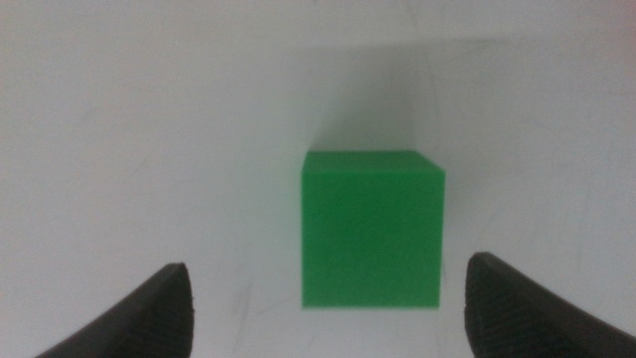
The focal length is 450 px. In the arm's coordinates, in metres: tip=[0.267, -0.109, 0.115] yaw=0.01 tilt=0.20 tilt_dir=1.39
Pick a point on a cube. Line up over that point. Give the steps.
Cube: pixel (371, 229)
Where the gripper would land: (325, 250)
Error right in the picture ≈ 0.015 m
Error up in the picture ≈ 0.007 m
Picture right, in the arm's axes = (cos(yaw), sin(yaw)) = (cos(0.01), sin(0.01)) = (1.000, 0.010)
Picture up, in the arm's axes = (-sin(yaw), cos(yaw)) = (-0.010, 1.000)
Move = error right × picture right + error up × picture up = 0.015 × (1.000, 0.010) + 0.007 × (-0.010, 1.000) = (0.015, 0.007) m
New position = tip + move = (0.267, -0.109) + (0.015, 0.007) = (0.282, -0.102) m
Distance to move = √(0.015² + 0.007²) = 0.017 m
Already lined up (within 0.02 m)? 0.017 < 0.02, so yes
